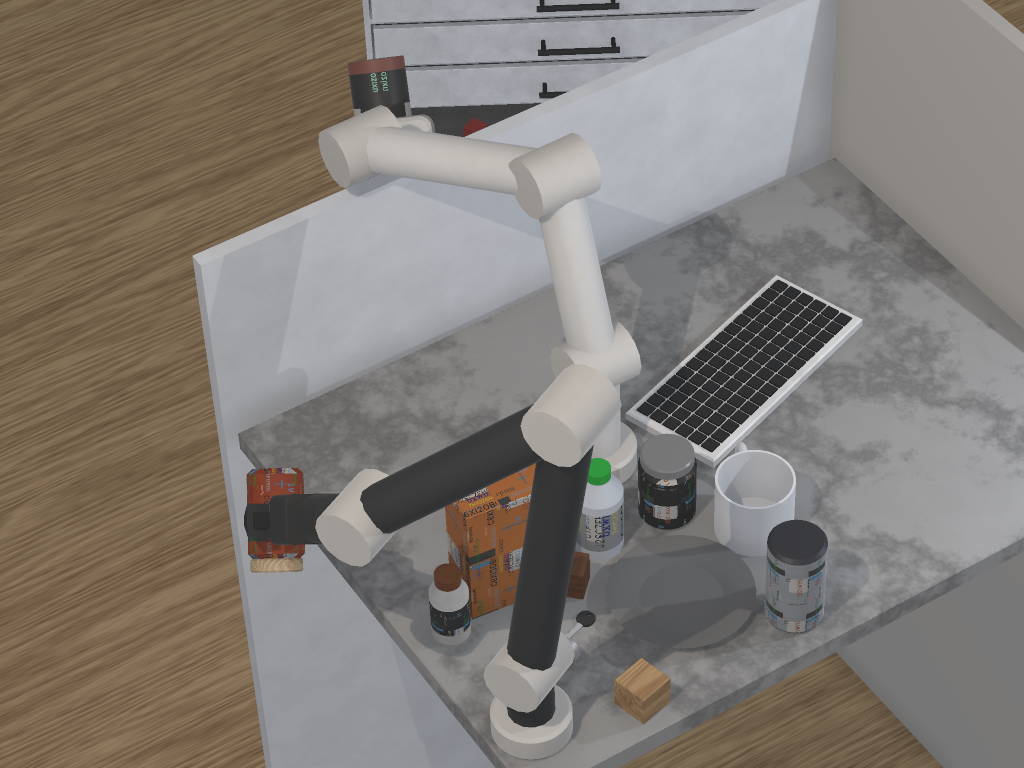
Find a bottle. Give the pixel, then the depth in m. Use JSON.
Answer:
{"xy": [449, 605], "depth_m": 3.381}

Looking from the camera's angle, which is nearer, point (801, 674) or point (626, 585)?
point (626, 585)

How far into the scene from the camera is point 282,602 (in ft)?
12.932

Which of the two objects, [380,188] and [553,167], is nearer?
[553,167]

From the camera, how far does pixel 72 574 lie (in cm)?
475.5

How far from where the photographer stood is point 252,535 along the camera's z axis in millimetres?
3275

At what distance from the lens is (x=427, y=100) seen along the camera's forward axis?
5.337 meters

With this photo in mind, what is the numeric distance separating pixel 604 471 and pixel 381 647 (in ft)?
2.547

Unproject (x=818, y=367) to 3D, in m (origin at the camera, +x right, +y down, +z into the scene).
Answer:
(0.368, -0.020, 3.712)

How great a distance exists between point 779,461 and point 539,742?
45.6 cm

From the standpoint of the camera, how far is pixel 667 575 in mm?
3485

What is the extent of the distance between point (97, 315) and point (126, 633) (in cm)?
70.3

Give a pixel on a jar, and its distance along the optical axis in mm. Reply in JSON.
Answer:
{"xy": [667, 481], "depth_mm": 3479}

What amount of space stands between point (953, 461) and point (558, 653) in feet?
2.011

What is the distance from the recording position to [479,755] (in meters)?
4.402

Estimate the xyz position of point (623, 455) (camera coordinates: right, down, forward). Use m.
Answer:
(0.129, 0.083, 3.575)

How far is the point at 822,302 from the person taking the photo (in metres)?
3.769

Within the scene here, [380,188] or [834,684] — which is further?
[834,684]

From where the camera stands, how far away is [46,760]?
450.2cm
